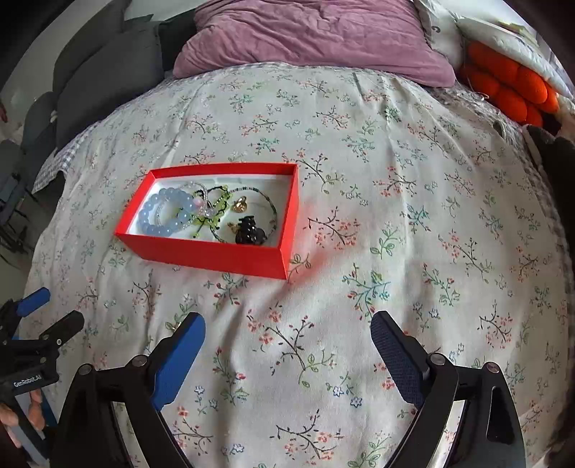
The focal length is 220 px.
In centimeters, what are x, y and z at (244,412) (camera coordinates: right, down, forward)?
(-3.6, 12.9, 14.4)

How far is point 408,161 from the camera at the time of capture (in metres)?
0.249

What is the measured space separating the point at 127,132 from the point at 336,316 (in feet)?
1.789

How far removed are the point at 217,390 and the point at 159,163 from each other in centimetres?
32.4

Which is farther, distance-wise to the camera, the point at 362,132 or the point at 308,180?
the point at 362,132

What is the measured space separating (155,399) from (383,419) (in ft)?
0.556

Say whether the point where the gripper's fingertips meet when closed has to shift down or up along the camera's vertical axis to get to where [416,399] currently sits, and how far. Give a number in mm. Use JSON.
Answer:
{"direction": "down", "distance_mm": 17}

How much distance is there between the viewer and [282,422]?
0.138 metres

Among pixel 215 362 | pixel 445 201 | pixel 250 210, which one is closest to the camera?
pixel 215 362

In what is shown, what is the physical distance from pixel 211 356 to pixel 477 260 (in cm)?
29.5

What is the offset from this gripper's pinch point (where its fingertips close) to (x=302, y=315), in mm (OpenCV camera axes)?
(11, 16, 52)

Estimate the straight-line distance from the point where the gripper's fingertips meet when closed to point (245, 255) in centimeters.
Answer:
6.2

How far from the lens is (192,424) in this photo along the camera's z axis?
14.2 centimetres

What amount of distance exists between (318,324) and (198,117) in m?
0.372

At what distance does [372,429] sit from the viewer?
5.06 inches

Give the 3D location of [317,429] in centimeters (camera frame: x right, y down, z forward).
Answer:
(2.2, 13.8, 13.3)

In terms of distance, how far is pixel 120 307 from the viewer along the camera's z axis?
0.197 m

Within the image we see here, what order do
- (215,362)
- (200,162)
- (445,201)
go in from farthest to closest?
(200,162) → (445,201) → (215,362)

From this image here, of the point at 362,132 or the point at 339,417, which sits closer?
the point at 339,417

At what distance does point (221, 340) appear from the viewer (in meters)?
0.179

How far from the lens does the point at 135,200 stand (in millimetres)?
201

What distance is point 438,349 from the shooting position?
148mm

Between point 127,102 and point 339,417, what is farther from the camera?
point 127,102

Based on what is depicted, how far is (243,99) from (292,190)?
0.261 m

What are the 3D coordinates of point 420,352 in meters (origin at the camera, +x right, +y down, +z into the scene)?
(0.053, 0.040, 0.071)

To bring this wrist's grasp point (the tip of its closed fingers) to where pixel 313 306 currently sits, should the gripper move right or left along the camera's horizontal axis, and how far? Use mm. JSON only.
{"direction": "right", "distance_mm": 20}

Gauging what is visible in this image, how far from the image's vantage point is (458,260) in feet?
0.618
